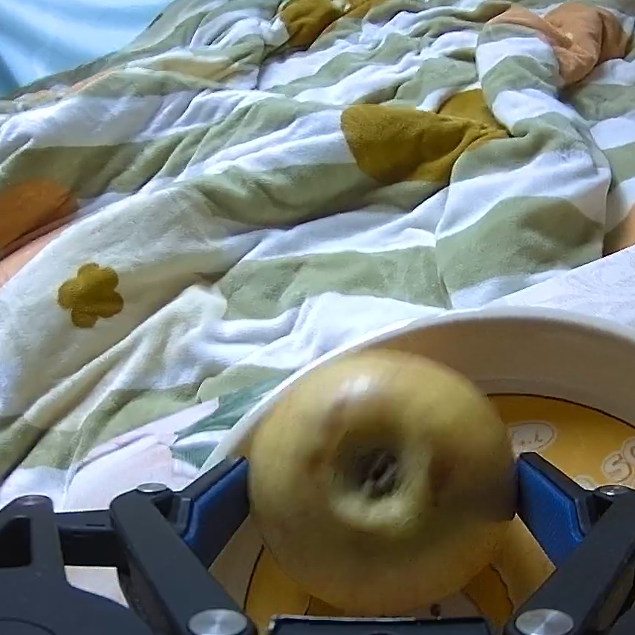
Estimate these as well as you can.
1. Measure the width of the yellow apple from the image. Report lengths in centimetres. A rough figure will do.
6 centimetres
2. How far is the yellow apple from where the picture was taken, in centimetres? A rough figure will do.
12 centimetres
